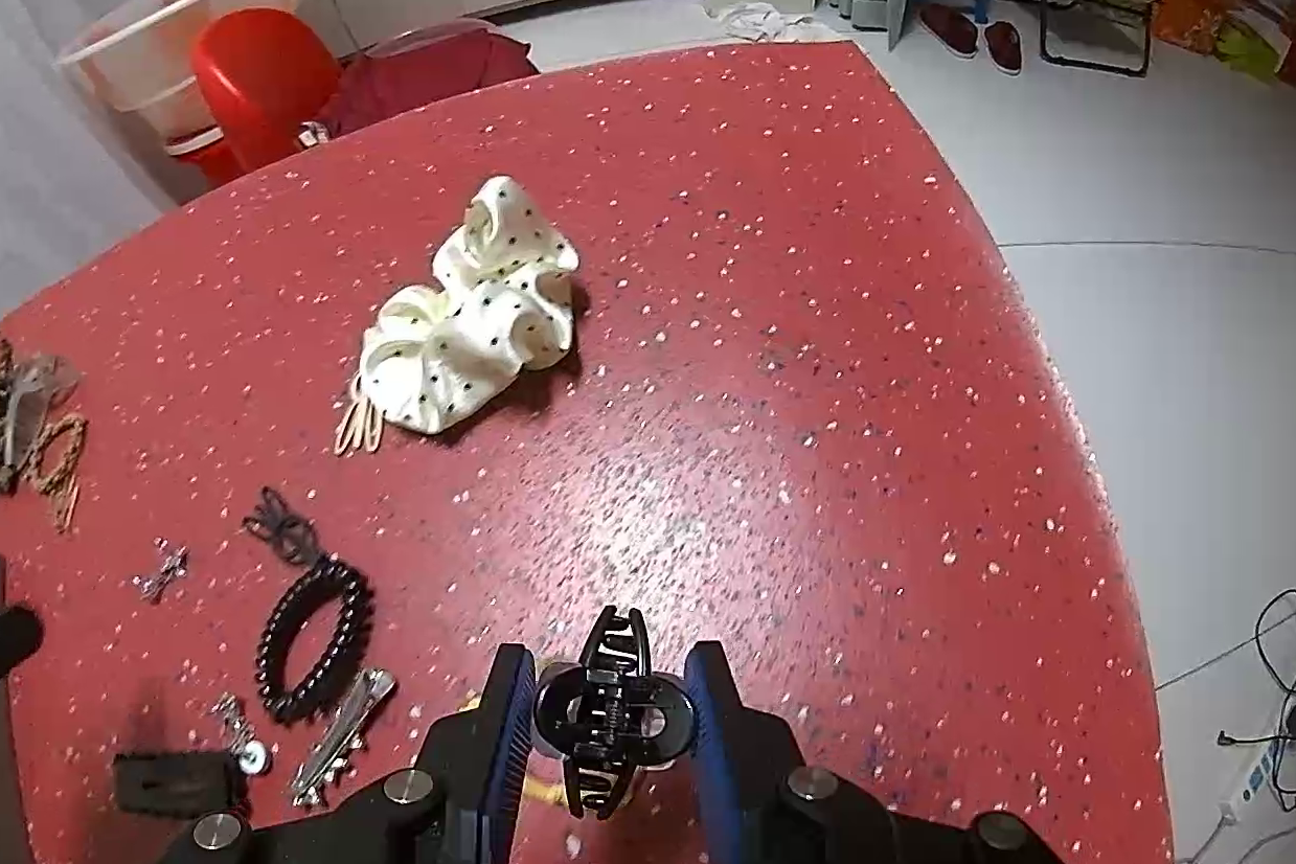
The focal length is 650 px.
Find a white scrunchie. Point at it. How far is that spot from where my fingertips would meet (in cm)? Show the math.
Where the fingertips would meet: pixel (609, 680), depth: about 12.9 cm
White scrunchie: pixel (439, 353), depth: about 22.0 cm
Forward = object depth - fingertip depth = 22.0 - 12.9 = 9.1 cm
Right of the fingertips: about -6.0 cm
Down from the fingertips: about -9.0 cm
Straight-line distance = sqrt(forward^2 + right^2 + down^2) = sqrt(9.1^2 + (-6.0)^2 + (-9.0)^2) = 14.1 cm
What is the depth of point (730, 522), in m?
0.214
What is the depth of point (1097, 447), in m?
0.747
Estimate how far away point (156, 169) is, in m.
0.872
